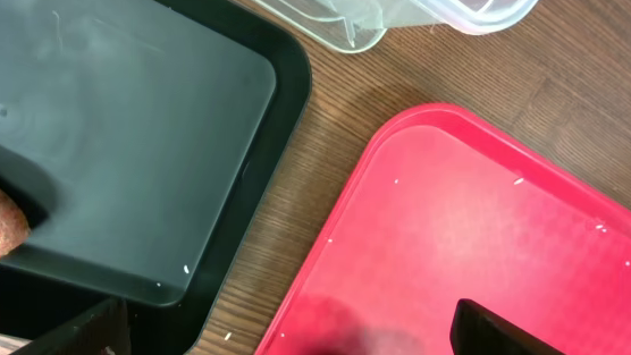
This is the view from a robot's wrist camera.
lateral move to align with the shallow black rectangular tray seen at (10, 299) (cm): left by 14.8
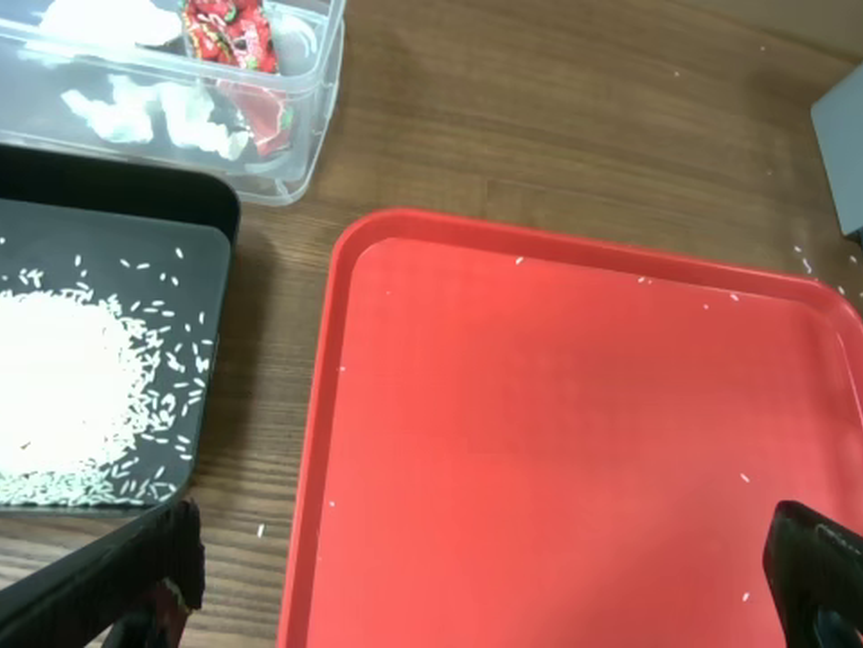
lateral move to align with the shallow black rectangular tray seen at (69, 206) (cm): left by 24.3
